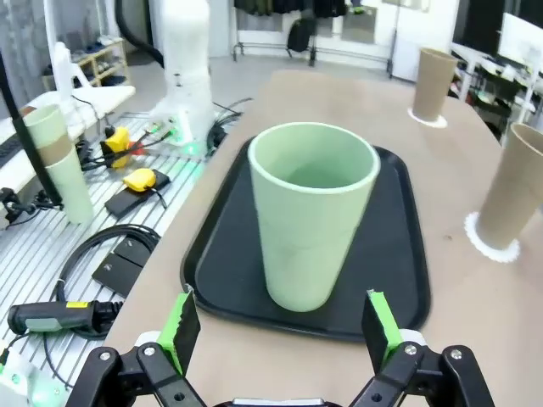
Could you tell me whether the mint cup would fit into a gap 5 cm wide?
(A) No
(B) Yes
=> (A)
Of the mint cup and the tray, which sits deeper in the scene?
(A) the mint cup
(B) the tray
=> (B)
Let me check the distance from the white coaster near <507, 254> to the tray near <223, 269>.
(A) 19.5 cm
(B) 10.1 cm
(C) 37.6 cm
=> (C)
